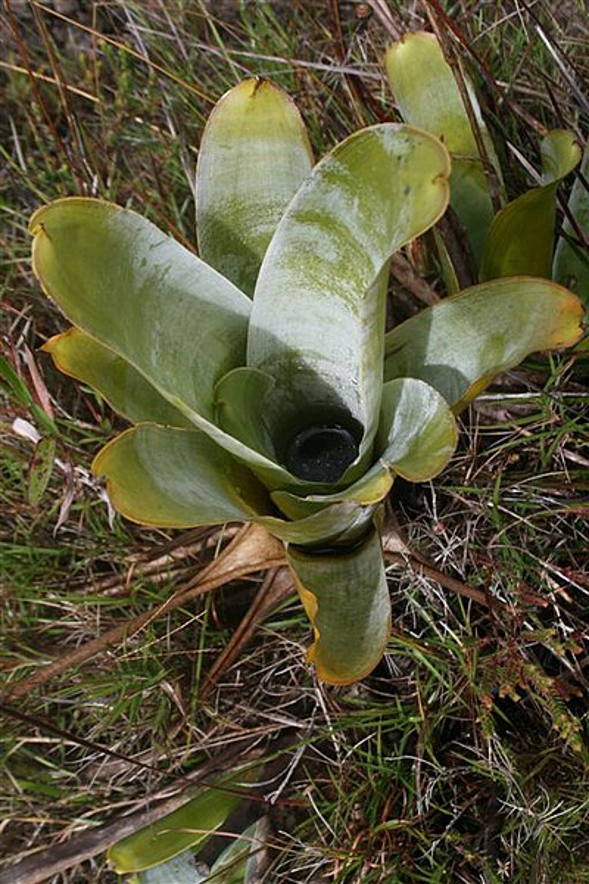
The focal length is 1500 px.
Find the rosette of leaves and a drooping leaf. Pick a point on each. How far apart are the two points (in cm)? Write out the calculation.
Rosette of leaves: at (283, 349), depth ≈ 118.1 cm
Drooping leaf: at (342, 268), depth ≈ 111.9 cm
Difference in the image plane ≈ 7.2 cm
Depth difference = 118.1 - 111.9 = 6.2 cm
Straight-line distance = √(difference in the image plane² + depth difference²) = √(7.2² + 6.2²) = 9.5 cm
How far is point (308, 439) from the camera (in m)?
1.257
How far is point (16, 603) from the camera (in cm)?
147.2
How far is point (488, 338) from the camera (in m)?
1.137
